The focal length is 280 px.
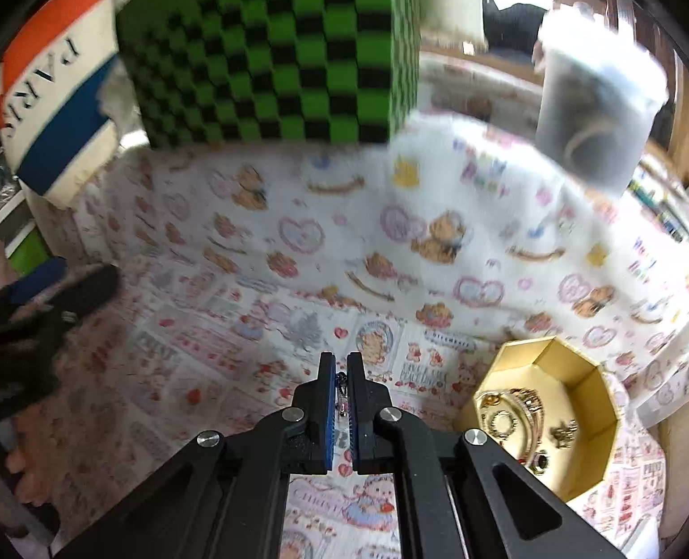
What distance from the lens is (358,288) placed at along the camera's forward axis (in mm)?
213

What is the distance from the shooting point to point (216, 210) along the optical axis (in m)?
0.202

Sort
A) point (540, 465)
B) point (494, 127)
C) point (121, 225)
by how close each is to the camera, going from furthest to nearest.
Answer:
point (121, 225) > point (494, 127) > point (540, 465)

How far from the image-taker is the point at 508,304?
17.0 centimetres

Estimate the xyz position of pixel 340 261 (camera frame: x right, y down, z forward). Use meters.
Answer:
(-0.003, -0.013, 0.201)

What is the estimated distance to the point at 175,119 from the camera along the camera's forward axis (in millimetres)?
127

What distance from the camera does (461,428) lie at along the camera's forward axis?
0.469 ft

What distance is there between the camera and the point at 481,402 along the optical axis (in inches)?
6.33

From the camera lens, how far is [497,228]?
139 mm

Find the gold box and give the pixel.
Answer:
[577,390]

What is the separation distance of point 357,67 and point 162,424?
23.8 centimetres

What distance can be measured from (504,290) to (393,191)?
0.101 meters

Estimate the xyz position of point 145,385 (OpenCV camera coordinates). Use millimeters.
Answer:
(-155, 82, 161)

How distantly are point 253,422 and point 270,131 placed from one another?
0.174m

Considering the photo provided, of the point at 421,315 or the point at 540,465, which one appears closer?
the point at 540,465

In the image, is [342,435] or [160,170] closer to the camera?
[342,435]

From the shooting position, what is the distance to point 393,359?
0.634ft

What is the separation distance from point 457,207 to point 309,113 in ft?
0.302
